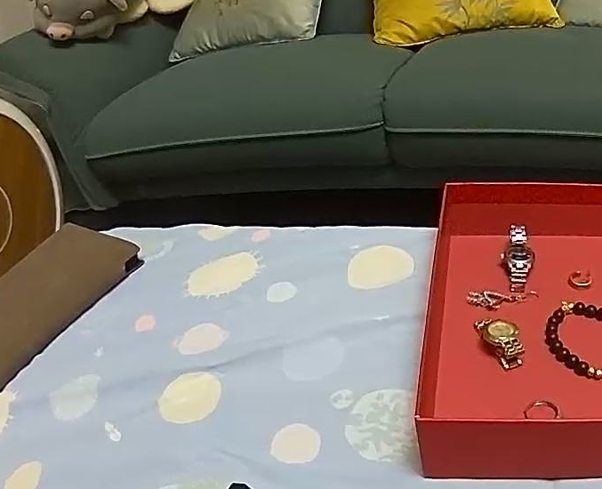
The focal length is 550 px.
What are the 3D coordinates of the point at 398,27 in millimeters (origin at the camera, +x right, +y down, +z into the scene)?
(189, -489, 1155)

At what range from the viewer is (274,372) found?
0.353 m

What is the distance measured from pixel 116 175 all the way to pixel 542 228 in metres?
1.026

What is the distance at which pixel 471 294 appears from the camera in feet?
1.213

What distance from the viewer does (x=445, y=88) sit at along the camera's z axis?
90.6 centimetres

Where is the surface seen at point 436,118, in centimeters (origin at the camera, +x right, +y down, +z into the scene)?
(21.8, -21.7, 90.2)

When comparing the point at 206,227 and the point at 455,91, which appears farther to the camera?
the point at 455,91

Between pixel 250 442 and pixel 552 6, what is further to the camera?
pixel 552 6

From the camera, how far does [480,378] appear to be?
306 millimetres

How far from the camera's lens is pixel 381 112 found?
94.8cm

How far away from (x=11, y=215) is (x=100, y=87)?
1.206 feet

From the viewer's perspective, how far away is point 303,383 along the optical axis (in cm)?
33.8

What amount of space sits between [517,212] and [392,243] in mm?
104

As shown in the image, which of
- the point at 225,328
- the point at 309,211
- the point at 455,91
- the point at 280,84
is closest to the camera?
the point at 225,328

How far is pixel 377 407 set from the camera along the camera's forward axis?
1.008ft

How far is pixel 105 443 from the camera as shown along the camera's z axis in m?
0.332

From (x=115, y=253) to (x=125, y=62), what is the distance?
96.8 centimetres

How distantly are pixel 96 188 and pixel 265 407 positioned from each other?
1098mm

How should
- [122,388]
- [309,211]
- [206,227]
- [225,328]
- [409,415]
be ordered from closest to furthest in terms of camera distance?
[409,415] < [122,388] < [225,328] < [206,227] < [309,211]

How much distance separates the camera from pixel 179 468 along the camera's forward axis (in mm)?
302

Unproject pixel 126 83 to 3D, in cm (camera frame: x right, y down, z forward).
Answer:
(-45.2, -41.0, 130.6)

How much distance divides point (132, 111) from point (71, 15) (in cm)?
30.8
